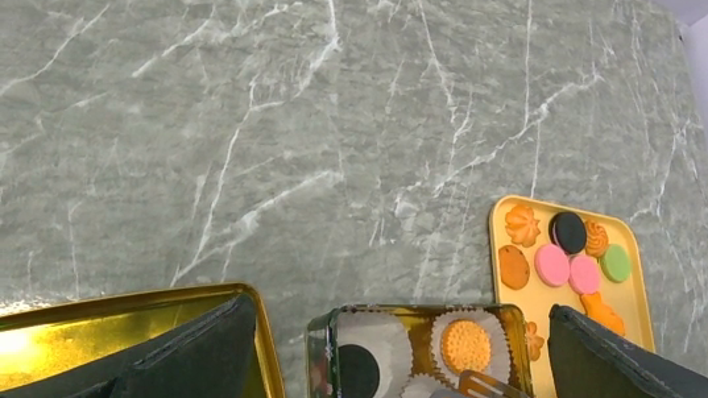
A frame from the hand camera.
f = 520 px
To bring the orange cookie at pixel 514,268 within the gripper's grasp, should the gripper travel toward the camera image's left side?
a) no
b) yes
a
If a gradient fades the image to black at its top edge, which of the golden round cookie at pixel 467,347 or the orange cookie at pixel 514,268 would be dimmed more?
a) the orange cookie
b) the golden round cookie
a
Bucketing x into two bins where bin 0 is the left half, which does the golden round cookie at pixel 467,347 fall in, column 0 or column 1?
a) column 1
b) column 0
a
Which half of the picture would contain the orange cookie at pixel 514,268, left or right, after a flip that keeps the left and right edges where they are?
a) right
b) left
a
